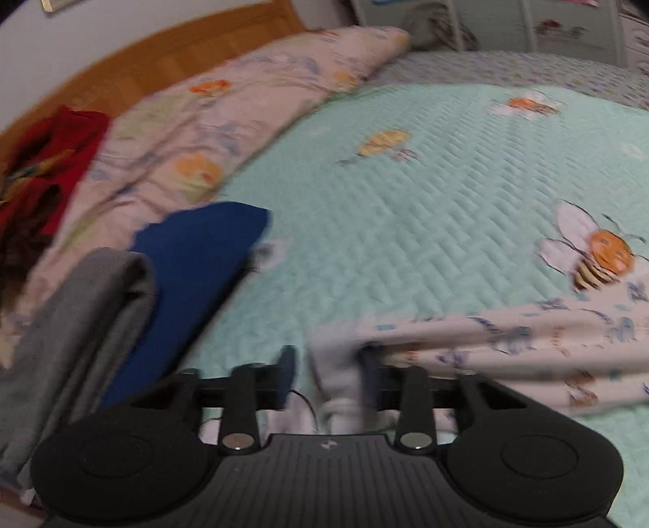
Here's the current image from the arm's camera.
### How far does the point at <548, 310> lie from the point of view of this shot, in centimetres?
14.3 cm

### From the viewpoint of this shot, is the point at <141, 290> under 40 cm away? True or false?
True

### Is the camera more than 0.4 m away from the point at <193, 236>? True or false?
False

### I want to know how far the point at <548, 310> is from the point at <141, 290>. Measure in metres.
0.308 m

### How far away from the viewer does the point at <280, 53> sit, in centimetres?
75.5 cm

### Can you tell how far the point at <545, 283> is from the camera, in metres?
0.193 m

